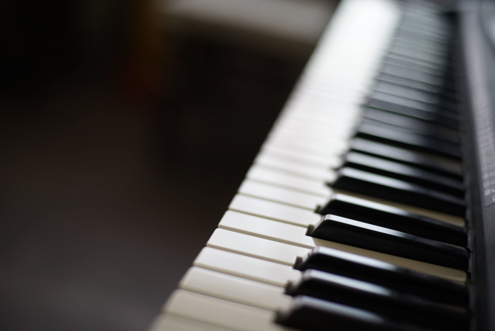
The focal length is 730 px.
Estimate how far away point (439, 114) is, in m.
0.517
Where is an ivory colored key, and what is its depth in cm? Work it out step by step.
Position in the image: (309, 243)
Edges: (222, 219), (466, 277)
Span in pixels = sqrt((466 - 222)^2 + (277 - 219)^2) = 251 px
Real span: about 13.3 cm
Distance from the camera = focal length * real span / span in pixels = 730 * 13.3 / 251 = 38.7 cm
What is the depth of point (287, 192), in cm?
42.5
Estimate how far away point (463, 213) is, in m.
0.423
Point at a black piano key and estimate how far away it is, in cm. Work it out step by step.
Position in the image: (383, 274)
Edges: (299, 258), (466, 297)
Span in pixels = sqrt((466 - 299)^2 + (297 - 258)^2) = 171 px
Real span: about 8.5 cm
Distance from the camera = focal length * real span / span in pixels = 730 * 8.5 / 171 = 36.3 cm
